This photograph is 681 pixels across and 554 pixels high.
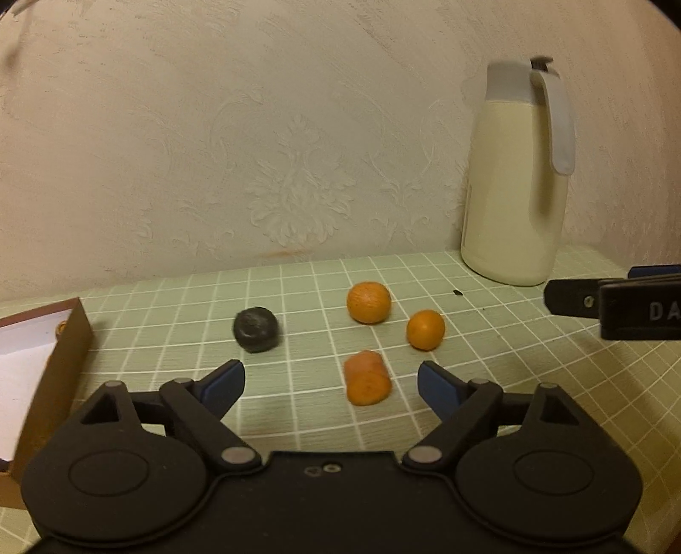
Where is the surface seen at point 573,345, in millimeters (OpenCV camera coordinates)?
(235, 55, 244)

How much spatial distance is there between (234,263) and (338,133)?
0.719 feet

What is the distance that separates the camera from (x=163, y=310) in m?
0.310

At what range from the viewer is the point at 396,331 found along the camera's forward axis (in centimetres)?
28.0

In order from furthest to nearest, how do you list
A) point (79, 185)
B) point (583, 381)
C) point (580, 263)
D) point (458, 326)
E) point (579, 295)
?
point (580, 263)
point (79, 185)
point (458, 326)
point (583, 381)
point (579, 295)

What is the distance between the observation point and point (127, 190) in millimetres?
337

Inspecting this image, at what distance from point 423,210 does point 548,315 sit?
0.226 metres

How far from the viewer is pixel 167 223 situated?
37.1 cm

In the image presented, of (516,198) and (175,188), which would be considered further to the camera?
(175,188)

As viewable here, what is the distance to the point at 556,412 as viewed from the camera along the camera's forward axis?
75mm

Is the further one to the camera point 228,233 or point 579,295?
point 228,233

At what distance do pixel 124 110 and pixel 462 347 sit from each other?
466 millimetres

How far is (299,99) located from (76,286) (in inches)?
16.74

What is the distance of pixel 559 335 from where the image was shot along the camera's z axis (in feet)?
0.851

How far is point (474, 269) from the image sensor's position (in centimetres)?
37.6

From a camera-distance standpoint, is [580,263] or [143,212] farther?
[580,263]

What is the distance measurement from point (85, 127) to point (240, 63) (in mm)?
225

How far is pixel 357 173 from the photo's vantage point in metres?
0.391

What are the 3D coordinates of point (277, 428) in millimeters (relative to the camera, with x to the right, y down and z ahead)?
(-37, 90, 190)

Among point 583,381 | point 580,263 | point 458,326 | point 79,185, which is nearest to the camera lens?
point 583,381

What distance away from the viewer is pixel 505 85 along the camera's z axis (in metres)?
0.264

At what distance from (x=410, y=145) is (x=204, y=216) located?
286 millimetres

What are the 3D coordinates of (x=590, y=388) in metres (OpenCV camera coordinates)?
(0.217, 0.084, 0.194)
